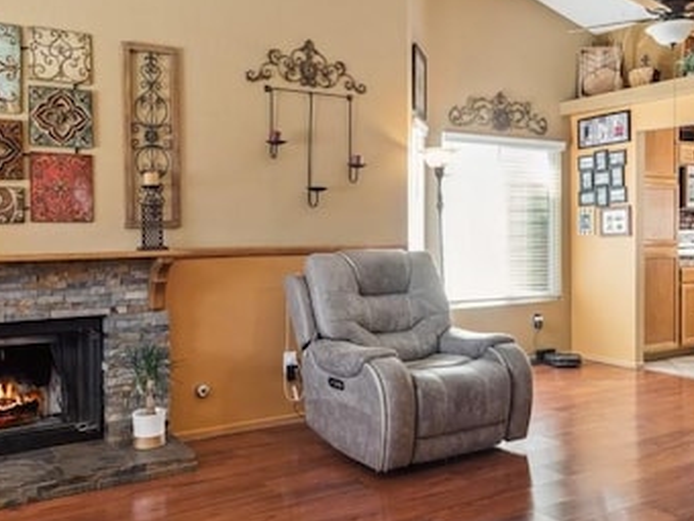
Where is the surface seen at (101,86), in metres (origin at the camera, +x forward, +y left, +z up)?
(3.83, 1.32, 0.94)

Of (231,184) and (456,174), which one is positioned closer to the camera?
(231,184)

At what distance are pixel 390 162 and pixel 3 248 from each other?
7.89 ft

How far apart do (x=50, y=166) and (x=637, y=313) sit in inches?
183

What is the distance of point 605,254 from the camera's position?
20.1ft

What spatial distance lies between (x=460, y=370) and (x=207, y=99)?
6.93 feet

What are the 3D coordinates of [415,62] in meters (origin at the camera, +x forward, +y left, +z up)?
(4.95, -0.49, 1.40)

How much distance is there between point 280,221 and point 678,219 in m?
4.13

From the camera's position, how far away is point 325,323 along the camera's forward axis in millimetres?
3850

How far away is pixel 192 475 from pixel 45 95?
6.84 ft

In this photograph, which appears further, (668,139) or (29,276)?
(668,139)

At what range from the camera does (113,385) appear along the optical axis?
3.84 m

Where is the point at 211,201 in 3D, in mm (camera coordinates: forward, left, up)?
(4154, 792, 349)

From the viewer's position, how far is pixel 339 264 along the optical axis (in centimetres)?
400

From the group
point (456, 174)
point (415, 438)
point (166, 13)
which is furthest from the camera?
point (456, 174)

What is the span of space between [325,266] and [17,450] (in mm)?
1836

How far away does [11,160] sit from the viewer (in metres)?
3.63

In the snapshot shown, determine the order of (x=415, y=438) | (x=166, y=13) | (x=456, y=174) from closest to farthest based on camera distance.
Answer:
(x=415, y=438), (x=166, y=13), (x=456, y=174)

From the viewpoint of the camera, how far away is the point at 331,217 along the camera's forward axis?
455cm

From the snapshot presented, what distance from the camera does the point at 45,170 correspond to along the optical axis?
371cm

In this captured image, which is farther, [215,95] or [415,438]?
[215,95]

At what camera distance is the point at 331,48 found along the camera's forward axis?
4473mm

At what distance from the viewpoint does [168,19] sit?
13.1 ft
